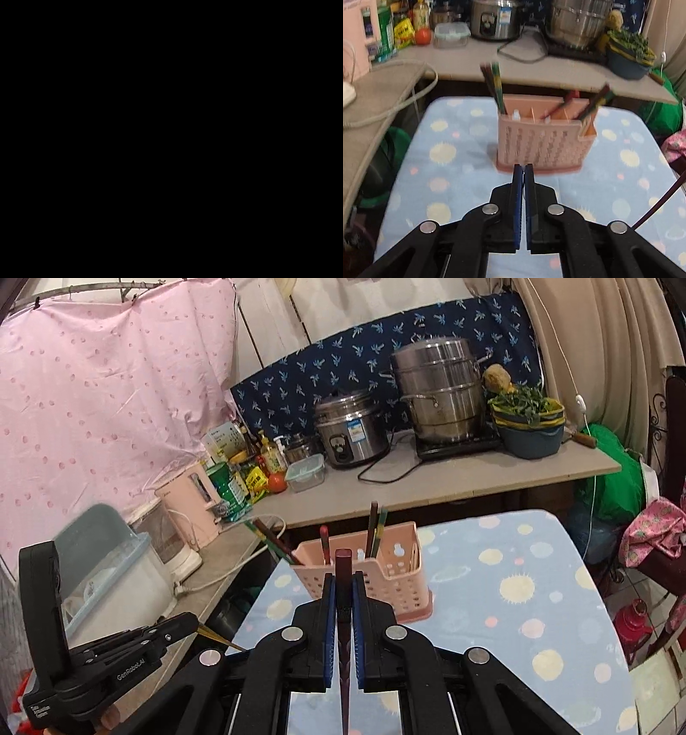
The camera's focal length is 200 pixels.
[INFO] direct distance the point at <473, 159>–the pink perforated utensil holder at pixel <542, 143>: 16 cm
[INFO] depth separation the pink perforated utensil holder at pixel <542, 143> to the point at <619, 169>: 8 cm
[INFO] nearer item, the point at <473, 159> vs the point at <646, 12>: The point at <473, 159>
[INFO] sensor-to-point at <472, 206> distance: 35 cm
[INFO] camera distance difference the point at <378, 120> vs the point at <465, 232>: 31 cm
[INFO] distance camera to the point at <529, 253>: 30 cm
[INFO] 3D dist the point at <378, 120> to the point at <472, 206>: 28 cm
